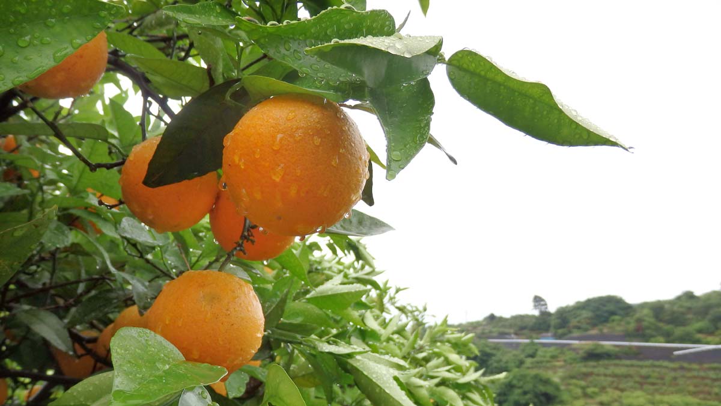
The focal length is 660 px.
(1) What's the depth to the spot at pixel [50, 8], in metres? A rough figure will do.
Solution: around 0.31m
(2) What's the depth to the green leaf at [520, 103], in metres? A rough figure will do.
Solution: around 0.32m
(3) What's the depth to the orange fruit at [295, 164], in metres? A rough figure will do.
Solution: around 0.34m
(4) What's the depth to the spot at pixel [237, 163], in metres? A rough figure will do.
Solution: around 0.35m
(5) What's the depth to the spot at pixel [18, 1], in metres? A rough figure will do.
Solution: around 0.31m
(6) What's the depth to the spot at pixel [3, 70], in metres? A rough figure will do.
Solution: around 0.30m
